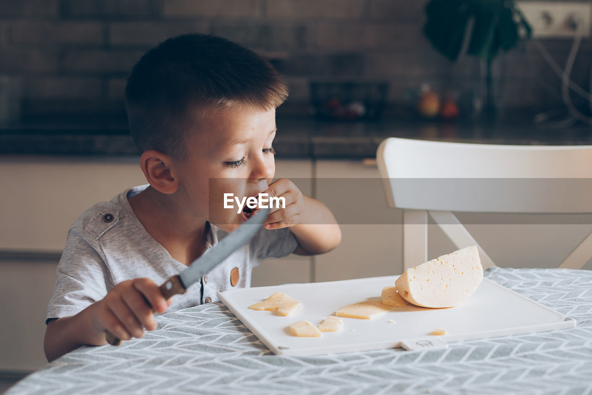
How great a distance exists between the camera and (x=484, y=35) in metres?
1.63

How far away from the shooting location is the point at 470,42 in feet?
5.49

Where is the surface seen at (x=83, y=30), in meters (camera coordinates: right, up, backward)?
(-0.70, 0.55, -1.93)

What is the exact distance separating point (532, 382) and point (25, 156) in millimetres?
1296

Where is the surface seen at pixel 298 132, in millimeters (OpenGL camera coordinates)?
(6, 163, -1451)

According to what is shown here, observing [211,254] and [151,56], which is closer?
[211,254]

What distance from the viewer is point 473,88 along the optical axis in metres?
1.88

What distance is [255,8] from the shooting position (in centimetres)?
188

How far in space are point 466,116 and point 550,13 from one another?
15.9 inches

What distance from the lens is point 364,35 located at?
74.4 inches

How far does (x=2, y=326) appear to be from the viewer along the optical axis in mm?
1519

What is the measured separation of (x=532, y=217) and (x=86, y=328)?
1.12m

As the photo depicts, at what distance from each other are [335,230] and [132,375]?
61cm

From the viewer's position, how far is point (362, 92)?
1770 mm

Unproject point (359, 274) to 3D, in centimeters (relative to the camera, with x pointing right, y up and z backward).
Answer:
(16, -19, -143)

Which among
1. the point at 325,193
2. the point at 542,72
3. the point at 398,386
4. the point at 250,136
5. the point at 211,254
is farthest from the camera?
the point at 542,72

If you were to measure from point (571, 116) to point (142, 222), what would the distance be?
1486 millimetres

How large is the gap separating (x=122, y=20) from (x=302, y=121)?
2.29ft

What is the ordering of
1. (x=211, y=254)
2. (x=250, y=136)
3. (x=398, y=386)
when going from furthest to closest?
(x=250, y=136)
(x=211, y=254)
(x=398, y=386)

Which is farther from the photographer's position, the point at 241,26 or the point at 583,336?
the point at 241,26

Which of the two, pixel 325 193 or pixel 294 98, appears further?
pixel 294 98

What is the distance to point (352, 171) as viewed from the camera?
1.37 m

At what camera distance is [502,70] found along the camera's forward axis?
189 centimetres
